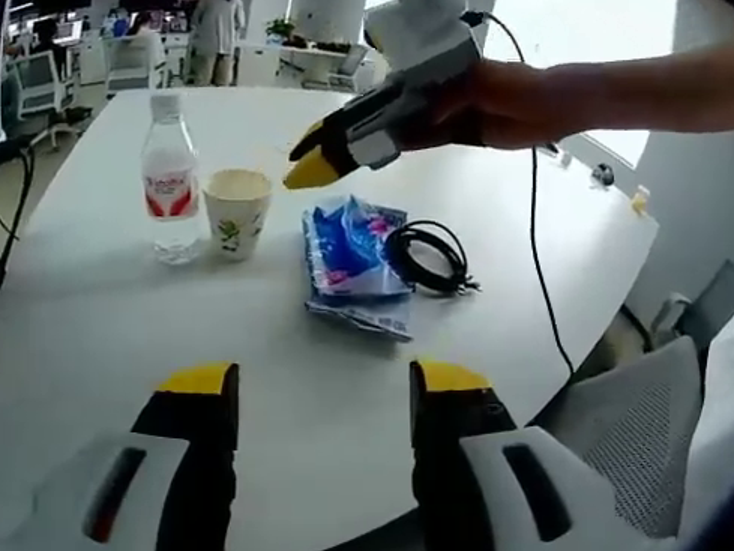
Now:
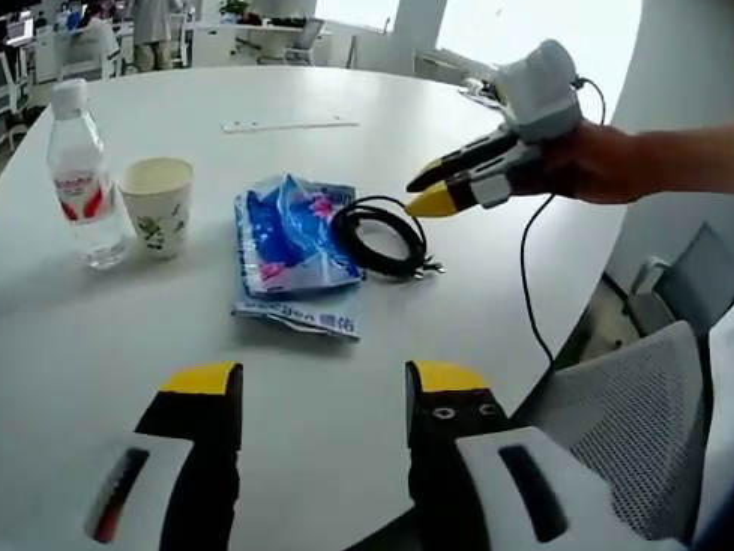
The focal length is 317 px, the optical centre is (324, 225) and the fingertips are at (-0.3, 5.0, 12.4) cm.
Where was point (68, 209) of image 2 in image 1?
[154, 206]
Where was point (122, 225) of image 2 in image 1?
[201, 226]
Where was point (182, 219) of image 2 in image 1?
[259, 227]
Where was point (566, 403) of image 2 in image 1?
[583, 412]
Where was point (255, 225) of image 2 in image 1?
[322, 238]
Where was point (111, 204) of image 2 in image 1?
[195, 206]
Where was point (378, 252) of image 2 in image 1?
[426, 269]
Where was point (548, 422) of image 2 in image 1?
[565, 429]
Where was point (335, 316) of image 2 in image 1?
[391, 319]
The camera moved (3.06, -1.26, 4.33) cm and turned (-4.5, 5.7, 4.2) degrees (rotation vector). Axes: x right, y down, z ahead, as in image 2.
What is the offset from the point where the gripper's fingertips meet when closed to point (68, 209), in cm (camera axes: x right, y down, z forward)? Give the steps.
In image 1: (154, 206)
Lens distortion: too large to triangulate
Depth by eye ≈ 20.0 cm
Right of the camera ≈ -21.5 cm
Down from the camera ≈ -1.4 cm
Offset = (right, down, depth) - fingertips = (-21.5, -1.4, 20.0) - (-0.3, 5.0, 12.4) = (-21.2, -6.4, 7.6) cm
Between the fingers? no
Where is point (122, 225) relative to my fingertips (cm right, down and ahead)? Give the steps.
In image 1: (201, 226)
Lens distortion: too large to triangulate
Depth by eye ≈ 26.0 cm
Right of the camera ≈ -19.5 cm
Down from the camera ≈ 0.0 cm
Offset = (right, down, depth) - fingertips = (-19.5, 0.0, 26.0) - (-0.3, 5.0, 12.4) = (-19.2, -5.0, 13.6) cm
Between the fingers? no
